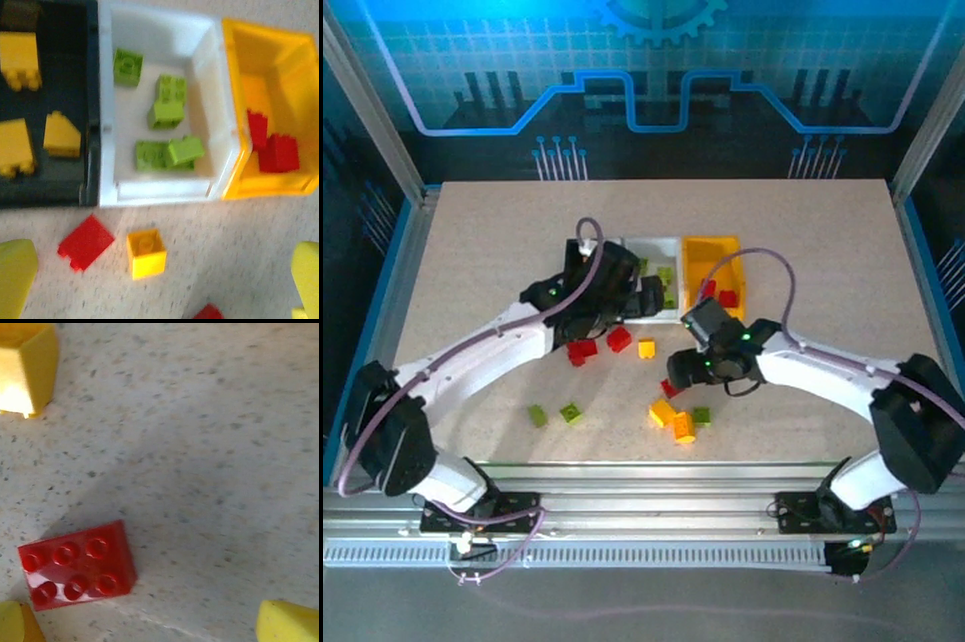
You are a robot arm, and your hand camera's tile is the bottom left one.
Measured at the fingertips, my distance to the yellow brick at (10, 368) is 11 cm.
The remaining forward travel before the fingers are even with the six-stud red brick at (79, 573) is 4 cm.
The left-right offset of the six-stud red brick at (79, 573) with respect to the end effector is 3 cm to the left.
